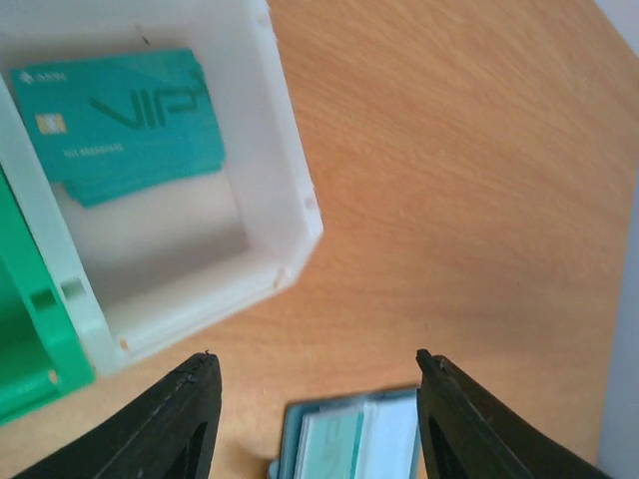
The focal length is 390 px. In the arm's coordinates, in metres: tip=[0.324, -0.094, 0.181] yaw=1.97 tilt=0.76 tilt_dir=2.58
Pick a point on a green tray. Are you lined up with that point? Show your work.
Green tray: at (47, 341)
Spot straight below the gripper: (146, 281)
Error right in the picture ≈ -0.052 m
Error up in the picture ≈ -0.007 m
Picture right, in the arm's axes = (cos(yaw), sin(yaw)) = (cos(1.97), sin(1.97)) = (-0.389, 0.921)
Picture up, in the arm's axes = (-sin(yaw), cos(yaw)) = (-0.921, -0.389)
Move = error right × picture right + error up × picture up = -0.052 × (-0.389, 0.921) + (-0.007) × (-0.921, -0.389) = (0.027, -0.045) m
Target = tip + move = (0.324, -0.094) + (0.027, -0.045) = (0.351, -0.139) m
Length of the move = √(0.027² + (-0.045)²) = 0.052 m
Lined up (within 0.02 m)? 0.052 ≥ 0.02, so no
